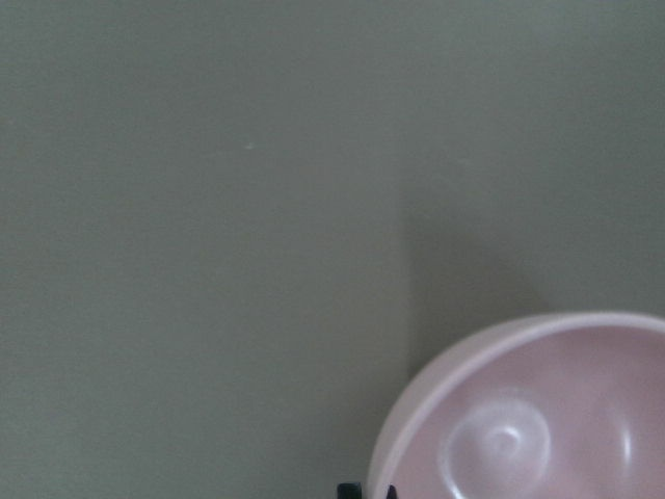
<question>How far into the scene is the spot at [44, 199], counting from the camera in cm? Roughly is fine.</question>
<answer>approx. 18 centimeters</answer>
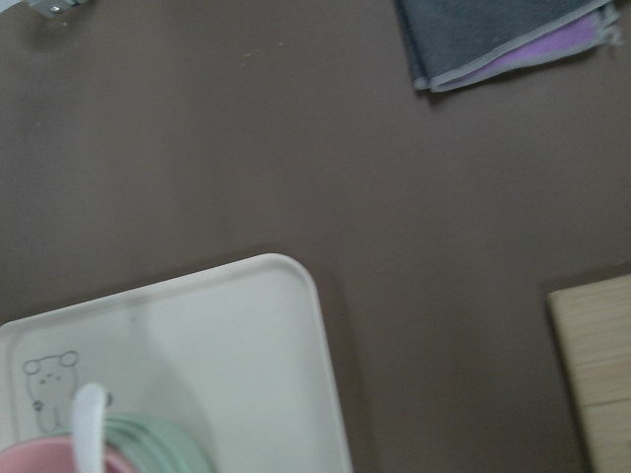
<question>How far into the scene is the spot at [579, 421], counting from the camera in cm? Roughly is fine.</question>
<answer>approx. 27 centimeters</answer>
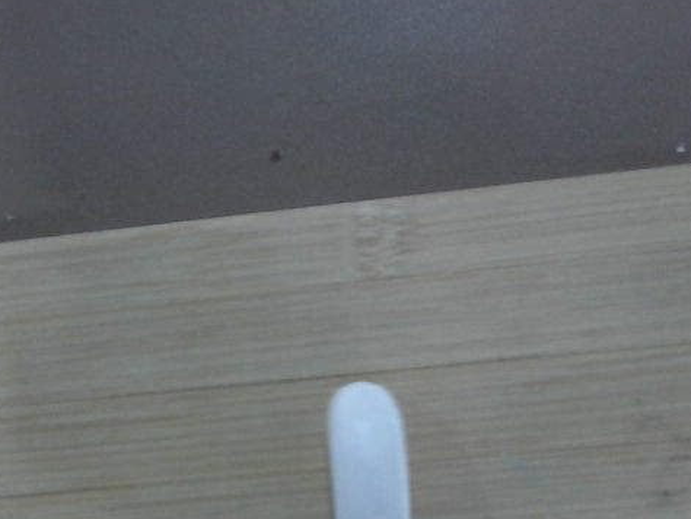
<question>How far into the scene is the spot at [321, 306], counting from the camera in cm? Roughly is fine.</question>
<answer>approx. 17 centimeters</answer>
